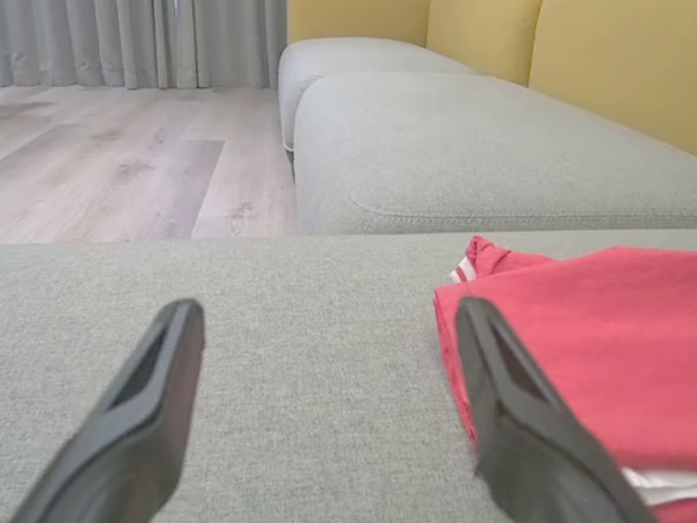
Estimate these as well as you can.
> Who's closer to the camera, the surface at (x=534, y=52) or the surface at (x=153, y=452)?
the surface at (x=153, y=452)
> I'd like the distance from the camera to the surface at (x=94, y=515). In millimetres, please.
65 mm
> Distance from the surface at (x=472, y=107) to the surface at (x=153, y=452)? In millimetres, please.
1094 mm
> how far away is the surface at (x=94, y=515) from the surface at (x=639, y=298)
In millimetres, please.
289 mm
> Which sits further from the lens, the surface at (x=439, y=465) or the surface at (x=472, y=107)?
the surface at (x=472, y=107)
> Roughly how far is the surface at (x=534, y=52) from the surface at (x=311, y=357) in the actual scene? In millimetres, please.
1548 mm
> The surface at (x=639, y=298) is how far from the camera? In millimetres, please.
304 mm
